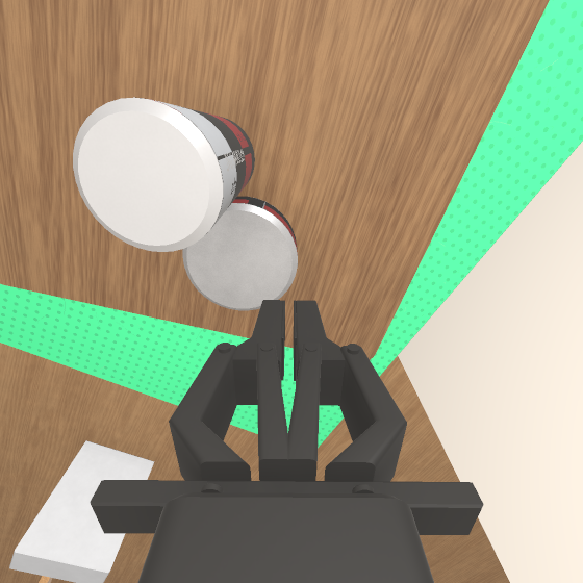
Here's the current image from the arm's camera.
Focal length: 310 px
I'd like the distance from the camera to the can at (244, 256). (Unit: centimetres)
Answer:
22.8 centimetres
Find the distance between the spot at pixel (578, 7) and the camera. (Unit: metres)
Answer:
0.196 metres
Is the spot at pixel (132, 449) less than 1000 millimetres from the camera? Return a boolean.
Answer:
False
